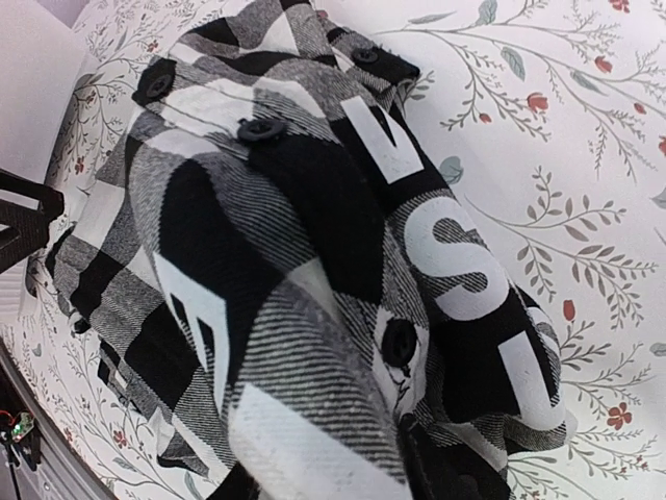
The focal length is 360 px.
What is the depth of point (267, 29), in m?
0.156
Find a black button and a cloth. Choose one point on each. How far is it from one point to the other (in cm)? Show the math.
Black button: pixel (399, 344), depth ≈ 8.2 cm
Cloth: pixel (308, 318), depth ≈ 6.5 cm
Difference across the image ≈ 2.3 cm
Depth difference = 8.2 - 6.5 = 1.7 cm
Straight-line distance = √(difference across the image² + depth difference²) = √(2.3² + 1.7²) = 2.9 cm
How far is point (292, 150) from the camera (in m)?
0.088
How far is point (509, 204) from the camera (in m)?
0.149
